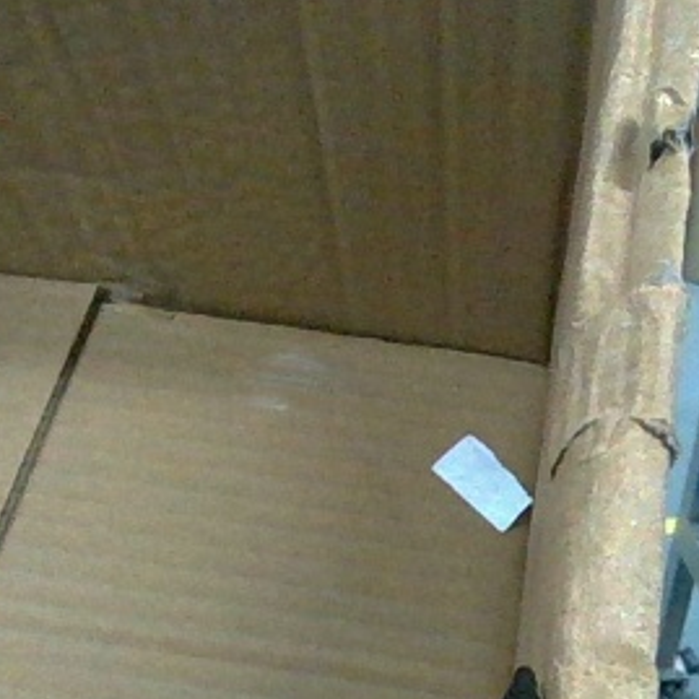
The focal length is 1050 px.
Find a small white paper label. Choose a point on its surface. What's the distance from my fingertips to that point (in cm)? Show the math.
Where the fingertips would meet: at (574, 696), depth ≈ 10.1 cm
Small white paper label: at (469, 466), depth ≈ 30.3 cm
Forward = object depth − fingertip depth = 30.3 − 10.1 = 20.2 cm
Right of the fingertips ≈ -1.3 cm
Down from the fingertips ≈ -2.1 cm
Total distance = √(forward² + right² + down²) = √(20.2² + (-1.3)² + (-2.1)²) = 20.4 cm
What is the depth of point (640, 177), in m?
0.106
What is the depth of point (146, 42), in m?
0.241
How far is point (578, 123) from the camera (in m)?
0.240
